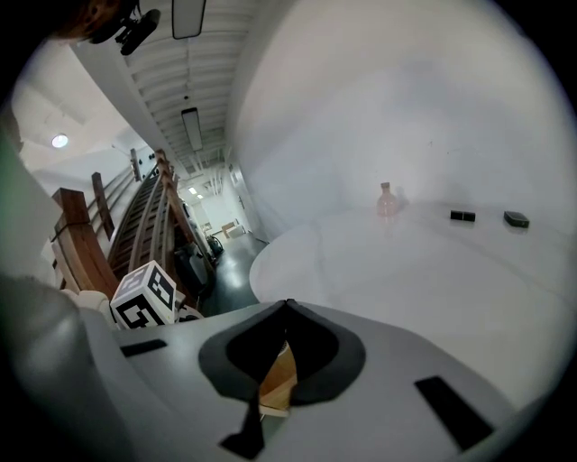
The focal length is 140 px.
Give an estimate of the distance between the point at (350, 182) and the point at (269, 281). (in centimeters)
about 61.4 centimeters
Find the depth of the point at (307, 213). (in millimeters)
about 1080 millimeters
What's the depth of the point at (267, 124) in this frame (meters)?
about 0.983 meters
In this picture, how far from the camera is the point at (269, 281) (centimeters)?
about 29.5 centimeters
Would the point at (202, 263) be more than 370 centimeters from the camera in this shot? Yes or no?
no
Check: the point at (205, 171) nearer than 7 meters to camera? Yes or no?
yes
